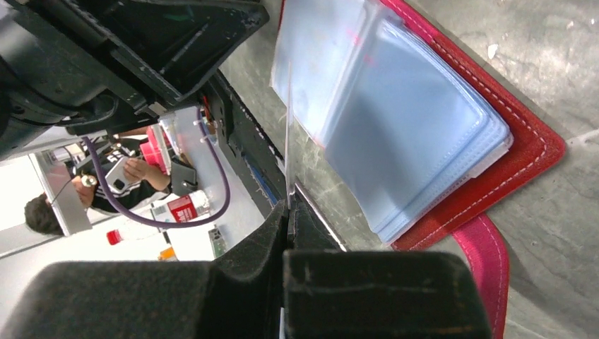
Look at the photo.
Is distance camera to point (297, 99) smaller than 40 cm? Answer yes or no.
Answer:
yes
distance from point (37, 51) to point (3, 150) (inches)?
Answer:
~3.0 in
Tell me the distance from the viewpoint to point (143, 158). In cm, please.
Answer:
~133.3 cm
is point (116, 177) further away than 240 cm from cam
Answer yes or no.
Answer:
no
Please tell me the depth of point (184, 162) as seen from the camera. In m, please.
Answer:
~0.780 m
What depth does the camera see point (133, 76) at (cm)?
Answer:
~18.8 cm
